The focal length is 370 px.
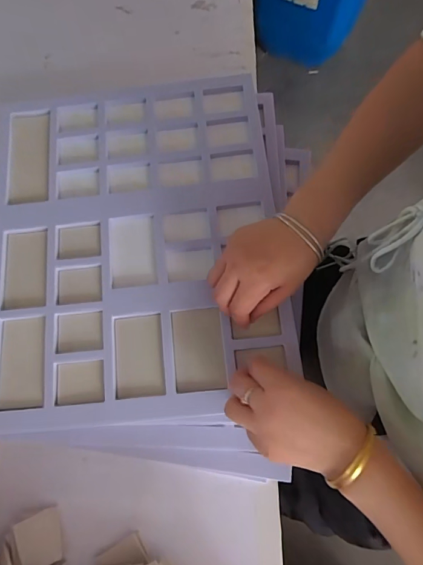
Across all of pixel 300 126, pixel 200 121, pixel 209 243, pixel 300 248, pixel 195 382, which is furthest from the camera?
pixel 300 126

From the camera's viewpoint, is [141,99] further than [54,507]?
Yes

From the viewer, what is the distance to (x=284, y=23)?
1.338 metres

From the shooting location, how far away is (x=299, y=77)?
4.958ft

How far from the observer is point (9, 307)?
1.360ft

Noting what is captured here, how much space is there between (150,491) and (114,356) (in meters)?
0.165

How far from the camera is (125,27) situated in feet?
2.070

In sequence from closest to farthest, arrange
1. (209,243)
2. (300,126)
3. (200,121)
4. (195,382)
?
1. (195,382)
2. (209,243)
3. (200,121)
4. (300,126)

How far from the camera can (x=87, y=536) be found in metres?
0.400

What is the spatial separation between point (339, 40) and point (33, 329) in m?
1.540

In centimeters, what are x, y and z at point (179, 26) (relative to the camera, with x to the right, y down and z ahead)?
(-5.4, -42.4, 63.1)

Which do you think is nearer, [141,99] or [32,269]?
[32,269]

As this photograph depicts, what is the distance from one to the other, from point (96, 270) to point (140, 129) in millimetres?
201

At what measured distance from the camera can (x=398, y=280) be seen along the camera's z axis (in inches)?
13.33

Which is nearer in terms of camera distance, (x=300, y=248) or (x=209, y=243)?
(x=300, y=248)

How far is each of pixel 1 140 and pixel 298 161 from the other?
0.409m

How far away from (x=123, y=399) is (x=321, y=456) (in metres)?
0.202

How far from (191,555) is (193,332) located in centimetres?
25.1

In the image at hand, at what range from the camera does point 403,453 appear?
330 mm

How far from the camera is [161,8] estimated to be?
0.640 metres

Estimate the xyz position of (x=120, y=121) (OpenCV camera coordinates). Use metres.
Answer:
(-0.121, -0.212, 0.492)

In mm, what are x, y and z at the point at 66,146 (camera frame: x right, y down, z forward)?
(-190, -176, 481)

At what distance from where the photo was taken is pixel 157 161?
1.550ft
